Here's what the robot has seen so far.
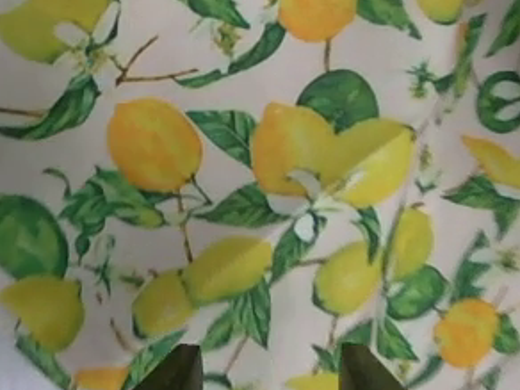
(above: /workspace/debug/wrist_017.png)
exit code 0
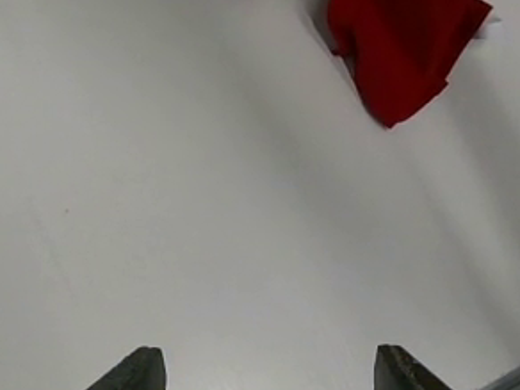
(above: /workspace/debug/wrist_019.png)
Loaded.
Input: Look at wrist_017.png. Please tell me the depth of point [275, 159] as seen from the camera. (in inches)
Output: 7.0 in
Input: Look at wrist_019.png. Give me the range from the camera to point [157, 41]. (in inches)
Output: 21.4 in
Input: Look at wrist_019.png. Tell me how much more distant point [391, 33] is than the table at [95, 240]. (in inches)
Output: 4.9 in
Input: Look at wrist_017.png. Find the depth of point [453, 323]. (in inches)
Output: 8.4 in
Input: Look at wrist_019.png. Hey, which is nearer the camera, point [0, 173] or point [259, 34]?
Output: Point [0, 173]
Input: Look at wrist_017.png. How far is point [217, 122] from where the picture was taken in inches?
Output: 6.8 in
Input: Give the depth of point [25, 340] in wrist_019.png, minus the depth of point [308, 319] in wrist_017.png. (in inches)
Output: 9.0 in
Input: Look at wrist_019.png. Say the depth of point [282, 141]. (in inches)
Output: 21.6 in
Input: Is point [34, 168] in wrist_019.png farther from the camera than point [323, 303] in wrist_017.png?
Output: Yes
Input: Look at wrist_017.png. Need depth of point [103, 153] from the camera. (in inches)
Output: 6.5 in
